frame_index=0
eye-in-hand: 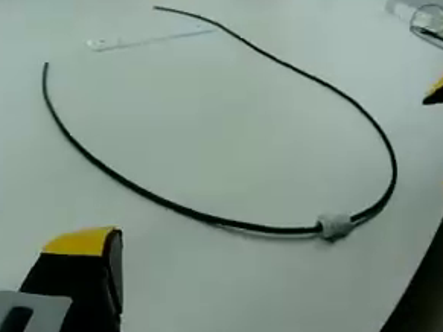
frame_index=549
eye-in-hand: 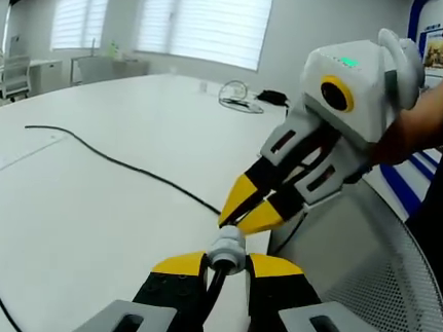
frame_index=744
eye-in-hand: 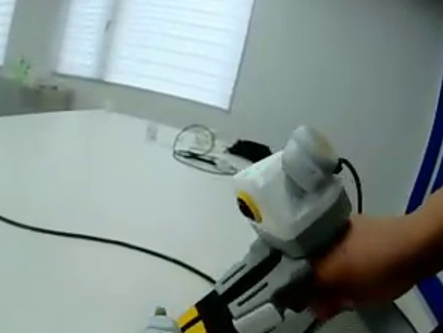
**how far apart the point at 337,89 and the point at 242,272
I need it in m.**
about 2.317 m

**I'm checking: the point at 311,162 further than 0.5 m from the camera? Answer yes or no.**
no

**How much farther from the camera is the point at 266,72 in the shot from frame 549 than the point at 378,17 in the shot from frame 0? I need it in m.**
1.132 m

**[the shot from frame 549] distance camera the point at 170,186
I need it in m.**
about 0.427 m

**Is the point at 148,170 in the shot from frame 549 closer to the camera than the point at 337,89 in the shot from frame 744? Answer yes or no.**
yes

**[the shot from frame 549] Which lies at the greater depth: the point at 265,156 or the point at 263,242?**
the point at 263,242

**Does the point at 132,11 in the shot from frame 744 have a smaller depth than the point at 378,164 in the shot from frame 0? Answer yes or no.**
no

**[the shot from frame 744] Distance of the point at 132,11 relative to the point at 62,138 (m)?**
about 1.934 m

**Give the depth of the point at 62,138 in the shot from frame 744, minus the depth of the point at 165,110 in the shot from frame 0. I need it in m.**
0.615 m

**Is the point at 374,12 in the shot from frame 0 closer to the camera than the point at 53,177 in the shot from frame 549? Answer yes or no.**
no

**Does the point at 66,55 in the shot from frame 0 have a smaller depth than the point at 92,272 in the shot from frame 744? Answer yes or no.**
no

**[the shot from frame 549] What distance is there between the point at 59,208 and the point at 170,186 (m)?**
about 0.221 m

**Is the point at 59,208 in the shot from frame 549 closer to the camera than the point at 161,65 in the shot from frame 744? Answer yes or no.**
yes

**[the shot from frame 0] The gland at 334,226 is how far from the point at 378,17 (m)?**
about 1.165 m

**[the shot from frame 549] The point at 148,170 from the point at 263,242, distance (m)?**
about 0.282 m

